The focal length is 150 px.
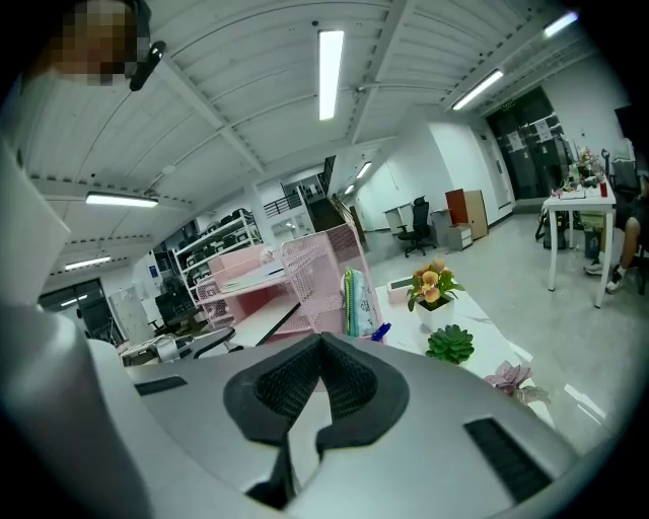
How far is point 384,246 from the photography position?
12.902ft

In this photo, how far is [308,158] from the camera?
2.91 m

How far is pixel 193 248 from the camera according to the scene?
2.88 meters

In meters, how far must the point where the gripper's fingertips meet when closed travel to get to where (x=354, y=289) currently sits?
0.20

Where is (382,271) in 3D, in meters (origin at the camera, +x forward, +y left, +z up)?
(2.631, -1.045, -0.243)

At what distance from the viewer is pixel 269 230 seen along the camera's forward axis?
10.411 ft

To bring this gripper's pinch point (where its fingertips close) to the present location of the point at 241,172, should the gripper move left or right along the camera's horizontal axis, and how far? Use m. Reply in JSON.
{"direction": "left", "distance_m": 1.754}

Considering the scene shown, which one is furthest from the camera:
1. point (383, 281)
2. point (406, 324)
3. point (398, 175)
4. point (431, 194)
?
point (398, 175)

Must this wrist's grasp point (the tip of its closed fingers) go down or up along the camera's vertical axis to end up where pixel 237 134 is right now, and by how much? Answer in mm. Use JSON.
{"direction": "up", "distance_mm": 1892}

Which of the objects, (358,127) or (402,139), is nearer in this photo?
(358,127)

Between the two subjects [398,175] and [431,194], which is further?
[398,175]

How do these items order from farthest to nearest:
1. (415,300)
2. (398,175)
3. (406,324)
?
(398,175), (406,324), (415,300)

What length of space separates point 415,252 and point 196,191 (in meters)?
4.82

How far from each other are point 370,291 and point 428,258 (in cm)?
268.2

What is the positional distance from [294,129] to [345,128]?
1.05 meters

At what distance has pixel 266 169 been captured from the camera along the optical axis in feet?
9.56

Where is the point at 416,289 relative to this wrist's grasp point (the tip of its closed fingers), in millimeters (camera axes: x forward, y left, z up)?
(190, -204, -15)

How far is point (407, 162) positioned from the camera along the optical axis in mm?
3032

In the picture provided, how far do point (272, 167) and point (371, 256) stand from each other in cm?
303.7

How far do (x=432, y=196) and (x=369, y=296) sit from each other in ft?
11.86

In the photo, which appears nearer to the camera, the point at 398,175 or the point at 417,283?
the point at 417,283

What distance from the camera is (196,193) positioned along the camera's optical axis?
8.635ft

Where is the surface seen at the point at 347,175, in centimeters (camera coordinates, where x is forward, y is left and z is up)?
(478.5, -77.6, 276.5)

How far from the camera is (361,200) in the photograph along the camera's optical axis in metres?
5.89

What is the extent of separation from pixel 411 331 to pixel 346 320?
6.70 inches

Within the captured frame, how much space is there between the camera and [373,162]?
417.1 centimetres

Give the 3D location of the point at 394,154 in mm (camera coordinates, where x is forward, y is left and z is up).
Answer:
(3269, -1799, 2628)
